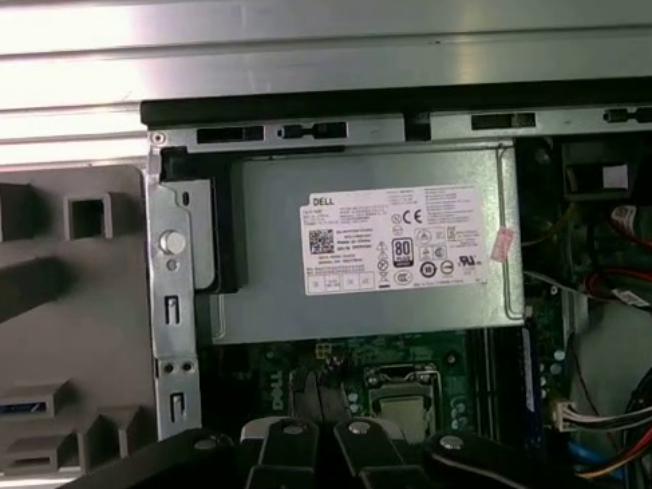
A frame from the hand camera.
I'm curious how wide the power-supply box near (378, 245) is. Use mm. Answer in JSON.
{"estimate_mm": 78}
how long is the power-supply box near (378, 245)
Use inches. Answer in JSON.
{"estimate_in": 4.6}
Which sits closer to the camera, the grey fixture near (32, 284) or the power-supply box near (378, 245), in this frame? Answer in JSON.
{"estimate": "power-supply box"}
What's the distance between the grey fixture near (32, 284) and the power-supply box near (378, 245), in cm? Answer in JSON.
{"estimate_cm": 23.1}
